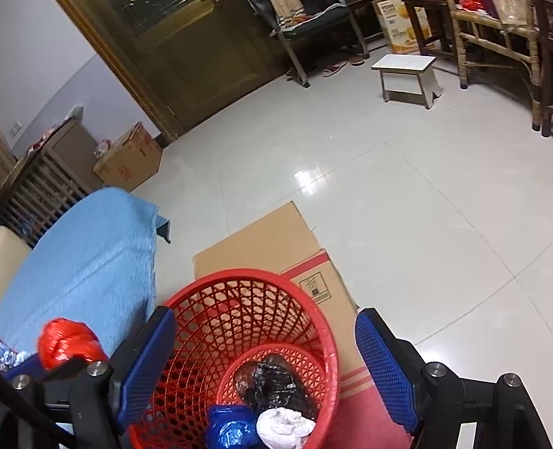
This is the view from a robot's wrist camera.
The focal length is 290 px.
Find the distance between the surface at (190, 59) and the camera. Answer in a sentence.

The surface at (190, 59) lies at roughly 84.1in from the camera.

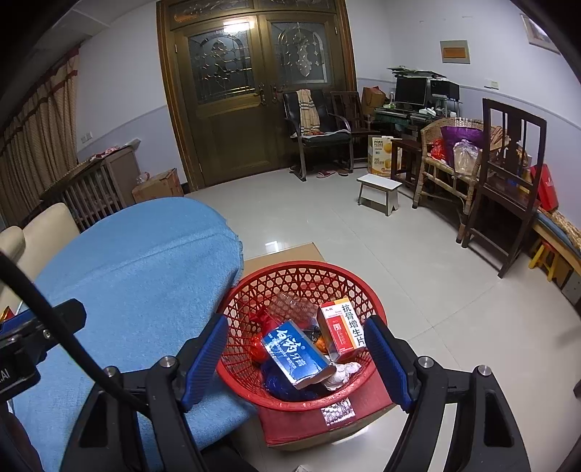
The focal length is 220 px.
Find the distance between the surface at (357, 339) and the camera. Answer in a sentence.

The surface at (357, 339) lies at roughly 11.1in from the camera.

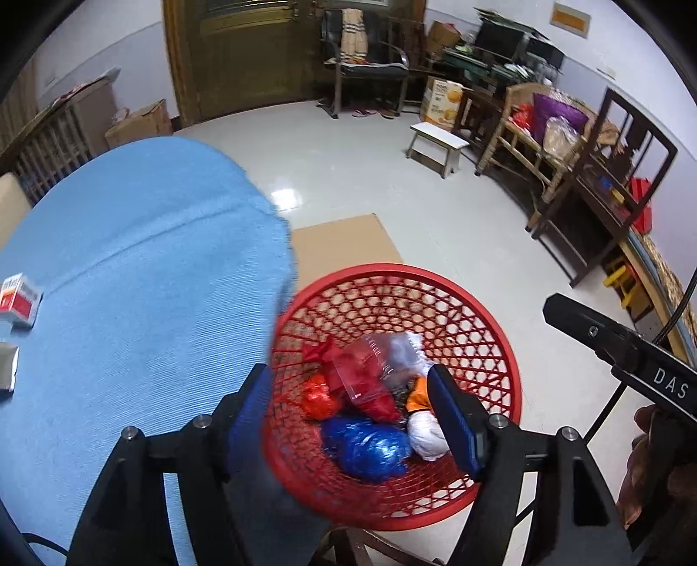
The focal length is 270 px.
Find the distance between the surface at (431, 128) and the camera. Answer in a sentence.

The surface at (431, 128) lies at roughly 49.9in from the camera.

